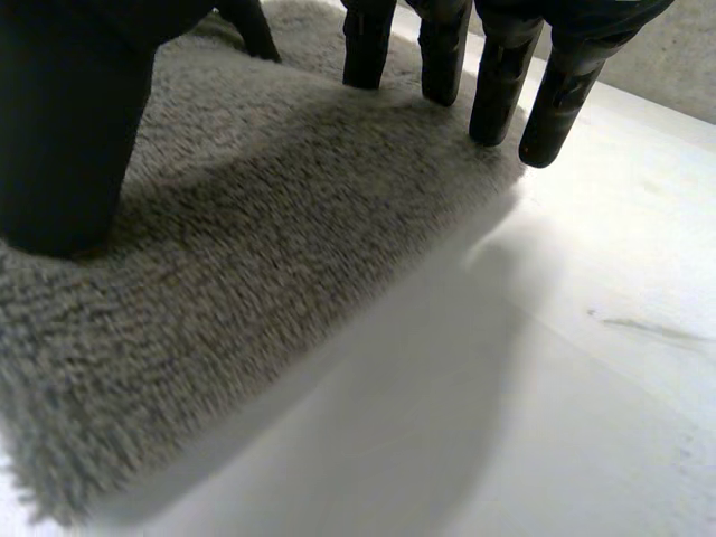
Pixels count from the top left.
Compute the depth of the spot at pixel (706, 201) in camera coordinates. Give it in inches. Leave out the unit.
11.5
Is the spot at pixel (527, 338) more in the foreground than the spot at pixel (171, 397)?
No.
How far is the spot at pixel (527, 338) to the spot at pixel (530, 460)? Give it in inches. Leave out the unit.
1.8
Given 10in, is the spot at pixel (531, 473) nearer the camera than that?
Yes.
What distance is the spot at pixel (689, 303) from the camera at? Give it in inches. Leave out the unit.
7.3
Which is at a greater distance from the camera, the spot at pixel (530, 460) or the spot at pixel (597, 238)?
spot at pixel (597, 238)
